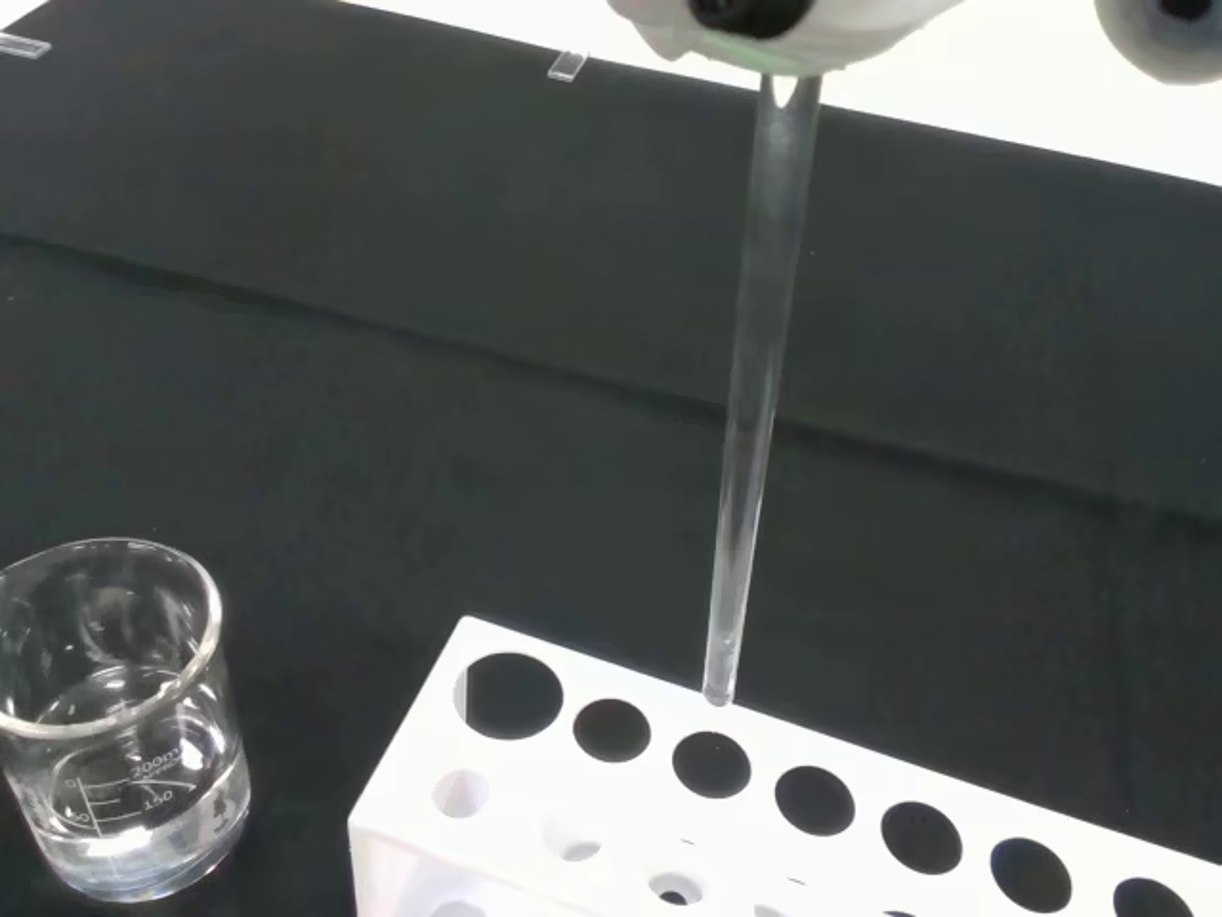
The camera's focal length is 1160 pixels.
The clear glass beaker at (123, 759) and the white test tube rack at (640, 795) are 5.4 in apart.
